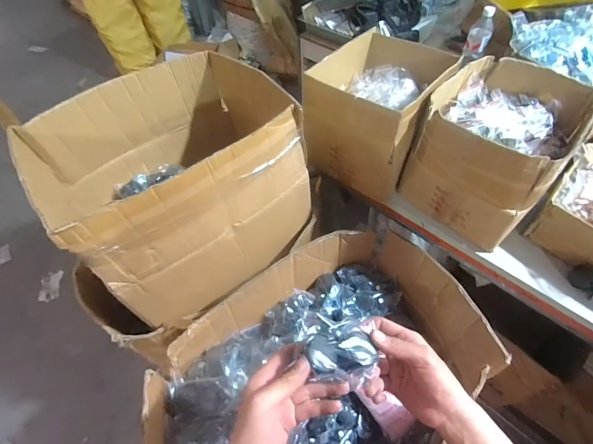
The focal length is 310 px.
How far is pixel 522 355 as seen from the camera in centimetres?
77.8

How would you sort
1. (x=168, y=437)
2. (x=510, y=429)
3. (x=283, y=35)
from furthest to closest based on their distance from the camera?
(x=283, y=35), (x=510, y=429), (x=168, y=437)

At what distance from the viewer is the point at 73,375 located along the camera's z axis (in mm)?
1326

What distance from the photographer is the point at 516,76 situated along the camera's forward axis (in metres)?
0.723

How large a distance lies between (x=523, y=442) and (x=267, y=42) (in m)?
2.765

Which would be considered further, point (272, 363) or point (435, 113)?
point (435, 113)

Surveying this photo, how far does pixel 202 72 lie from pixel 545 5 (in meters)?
1.024

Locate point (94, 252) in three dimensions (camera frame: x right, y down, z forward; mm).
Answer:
(-295, 43, 490)

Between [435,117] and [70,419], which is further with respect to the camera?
[70,419]

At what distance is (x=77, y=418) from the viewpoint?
125.9 centimetres

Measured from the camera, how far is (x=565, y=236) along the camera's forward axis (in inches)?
23.31

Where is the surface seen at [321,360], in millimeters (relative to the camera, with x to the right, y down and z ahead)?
(29, 154, 361)

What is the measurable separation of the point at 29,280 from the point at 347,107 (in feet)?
5.519

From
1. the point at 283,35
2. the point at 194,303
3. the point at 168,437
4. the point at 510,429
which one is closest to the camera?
the point at 168,437

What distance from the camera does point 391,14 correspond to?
1.232 m

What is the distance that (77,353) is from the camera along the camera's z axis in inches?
53.62

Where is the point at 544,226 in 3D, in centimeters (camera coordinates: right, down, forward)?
(51.7, 0.9, 62.0)

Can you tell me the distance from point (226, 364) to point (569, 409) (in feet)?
3.793

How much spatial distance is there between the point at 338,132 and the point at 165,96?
1.398 feet

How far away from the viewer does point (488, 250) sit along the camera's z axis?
2.105 ft

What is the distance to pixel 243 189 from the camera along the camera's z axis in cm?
58.1

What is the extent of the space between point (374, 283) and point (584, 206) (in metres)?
0.463

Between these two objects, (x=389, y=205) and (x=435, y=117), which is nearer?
(x=435, y=117)
